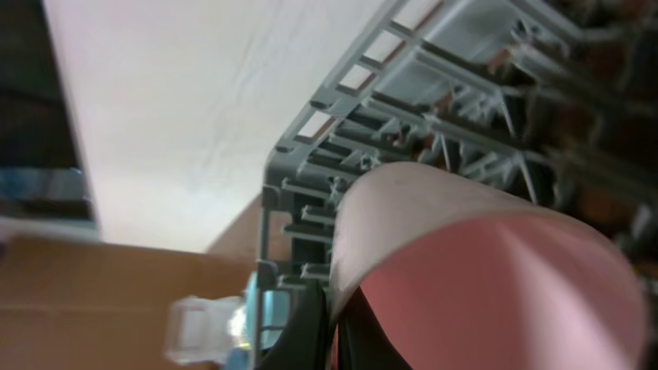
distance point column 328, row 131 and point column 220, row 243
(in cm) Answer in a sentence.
The vector from point column 328, row 131 to point column 220, row 243 has a length of 78.9 centimeters.
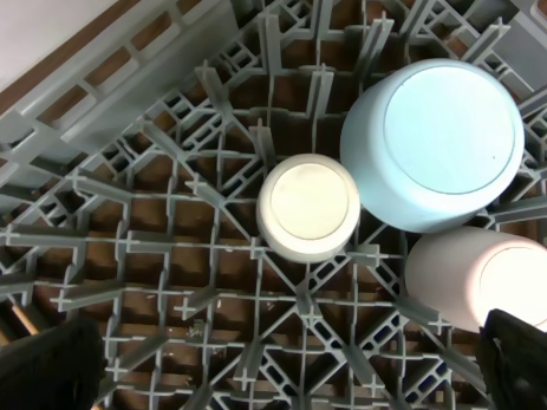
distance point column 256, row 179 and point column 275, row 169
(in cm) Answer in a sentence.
The vector from point column 256, row 179 to point column 275, row 169 has a length of 9.4 centimeters.
